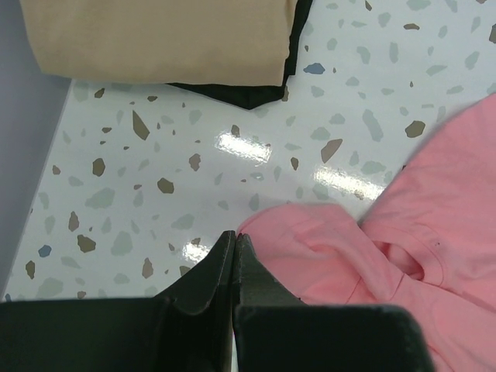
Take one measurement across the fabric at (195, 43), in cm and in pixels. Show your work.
Real size ≈ 21.8 cm
Endpoints: (30, 43), (287, 43)
Apparent size = 287 - 30 = 257 px
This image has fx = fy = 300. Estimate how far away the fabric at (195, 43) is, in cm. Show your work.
Distance = focal length × real size / apparent size = 300 × 21.8 / 257 = 25.4 cm
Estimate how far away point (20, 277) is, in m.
0.324
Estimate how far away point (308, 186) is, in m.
0.291
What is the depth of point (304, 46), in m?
0.290
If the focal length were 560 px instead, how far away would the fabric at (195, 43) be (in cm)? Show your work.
Distance = focal length × real size / apparent size = 560 × 21.8 / 257 = 47.5 cm
